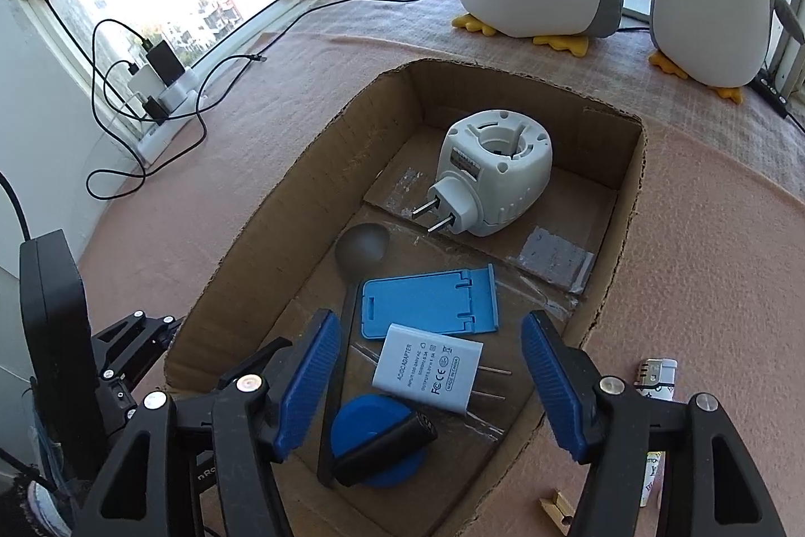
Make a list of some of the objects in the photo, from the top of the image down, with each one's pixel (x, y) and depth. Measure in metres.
- white power strip: [155, 141]; 0.367 m
- white power adapter: [493, 165]; 0.157 m
- black spoon: [362, 247]; 0.215 m
- white travel plug adapter: [438, 371]; 0.149 m
- white tube: [656, 378]; 0.137 m
- blue round object: [362, 418]; 0.151 m

